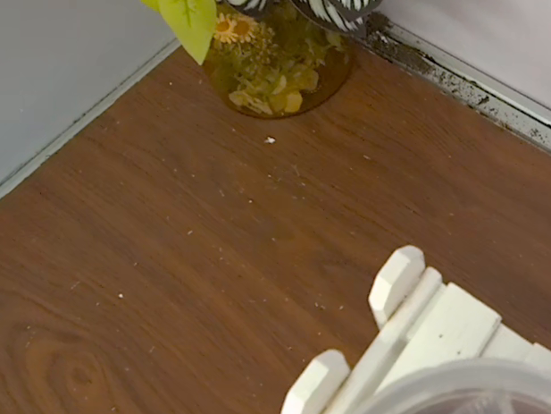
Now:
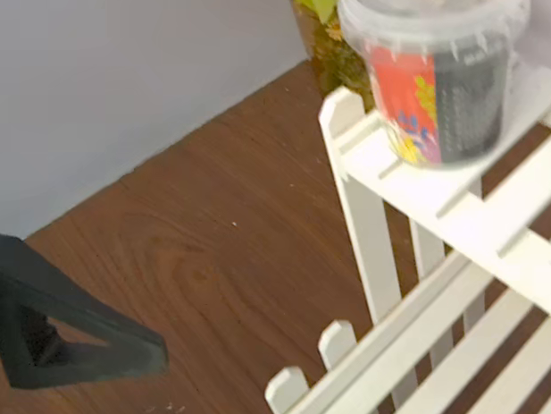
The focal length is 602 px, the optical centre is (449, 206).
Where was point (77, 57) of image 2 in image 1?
out of view
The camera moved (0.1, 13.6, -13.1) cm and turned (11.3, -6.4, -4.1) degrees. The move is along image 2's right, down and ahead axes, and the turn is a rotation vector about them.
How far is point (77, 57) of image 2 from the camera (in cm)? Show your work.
Match in image 1: out of view, so can't triangulate
Depth by eye ≈ 63.9 cm
